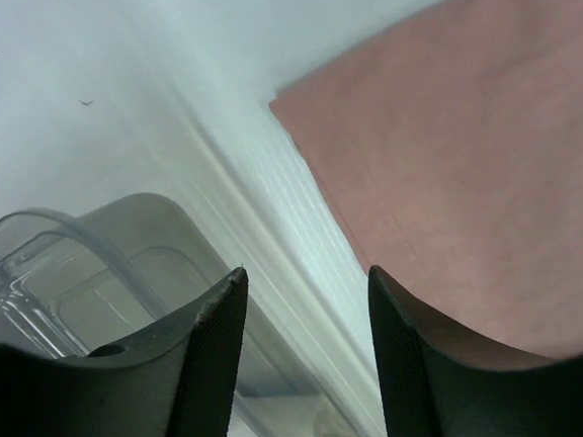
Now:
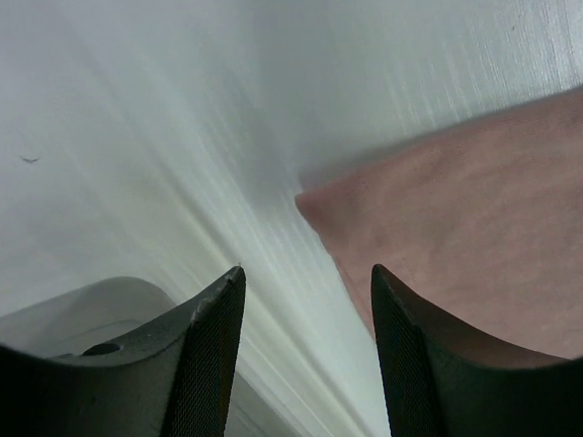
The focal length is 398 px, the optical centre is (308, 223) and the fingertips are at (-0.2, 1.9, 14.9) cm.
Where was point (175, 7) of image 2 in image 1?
out of view
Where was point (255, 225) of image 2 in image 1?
[245, 137]
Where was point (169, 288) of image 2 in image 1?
[184, 207]
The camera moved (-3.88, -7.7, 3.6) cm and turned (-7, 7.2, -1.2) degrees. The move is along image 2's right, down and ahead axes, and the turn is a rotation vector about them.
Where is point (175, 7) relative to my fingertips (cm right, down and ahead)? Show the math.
Same point in image 1: out of view, so can't triangulate
Depth ≈ 13.2 cm
Right of the camera ≈ -4.5 cm
Down from the camera ≈ -7.3 cm
Offset = (right, down, depth) - fingertips = (-4.5, -7.3, 13.2) - (-0.2, 1.9, 14.9) = (-4.3, -9.2, -1.7) cm
Between the fingers? no
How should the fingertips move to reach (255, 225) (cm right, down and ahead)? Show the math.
Same point in image 1: (245, 137)
Lens distortion: small
Corrected for the turn = (245, 137) rotated by (7, -7.2, 1.2) degrees = (192, 79)
Disparity in y = 79 - 225 = -146 px
Pixels from centre = 79 - 223 = -144 px
Depth = (focal length * move down - pixels from centre * move ahead) / disparity = (398 * (-7.7) - (-144) * 3.6) / (-146) = (-3064.6 - (-518.4)) / (-146) = -2546.2 / (-146) = 17.4 cm
Right of the camera = (x - centre x) * depth / focal length = (255 - 308) * 17.4 / 398 = -2.3 cm
Down from the camera = (y - centre y) * depth / focal length = (225 - 223) * 17.4 / 398 = 0.1 cm
Offset = (right, down, depth) - fingertips = (-2.3, 0.1, 17.4) - (-0.2, 1.9, 14.9) = (-2.1, -1.8, 2.5) cm
Between the fingers? no
